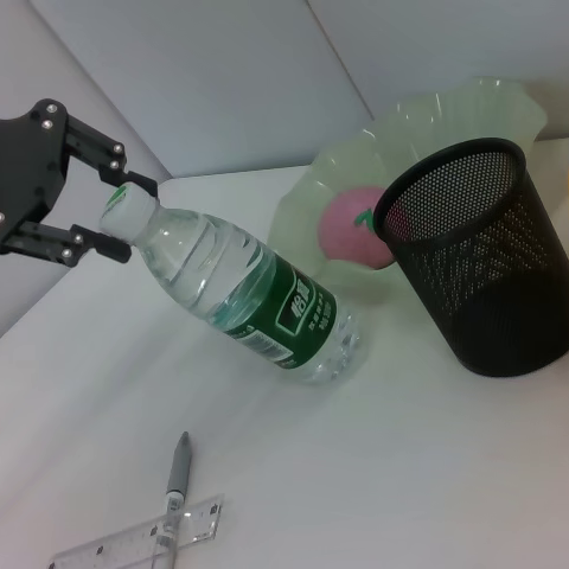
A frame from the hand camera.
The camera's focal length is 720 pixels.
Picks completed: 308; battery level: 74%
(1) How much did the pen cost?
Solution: Can't tell from the photo.
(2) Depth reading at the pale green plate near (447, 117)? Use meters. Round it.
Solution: 0.57
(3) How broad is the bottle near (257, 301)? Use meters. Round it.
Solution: 0.06
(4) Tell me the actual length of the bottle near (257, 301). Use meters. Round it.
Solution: 0.18
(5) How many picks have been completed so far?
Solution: 308 picks.
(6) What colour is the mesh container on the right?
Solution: The mesh container is black.
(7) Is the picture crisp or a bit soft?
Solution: A bit soft and hazy.
